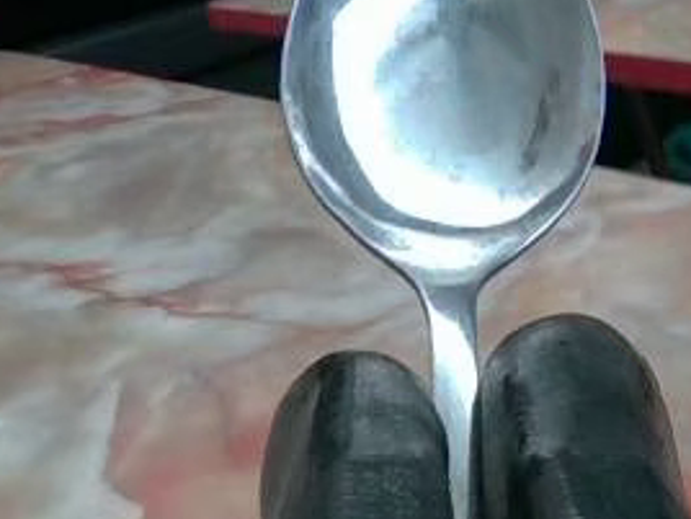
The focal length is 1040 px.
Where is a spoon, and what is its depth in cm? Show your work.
Location: (444, 52)
Endpoints: (356, 238), (599, 130)
Size in pixels = sqrt((599 - 356)**2 + (238 - 130)**2) = 266 px
Physical size ~ 3.2 cm
Depth = focal length * physical size / size in pixels = 1040 * 3.2 / 266 = 12.5 cm
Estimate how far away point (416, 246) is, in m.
0.123
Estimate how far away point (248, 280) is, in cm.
38.3
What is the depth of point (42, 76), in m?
0.731
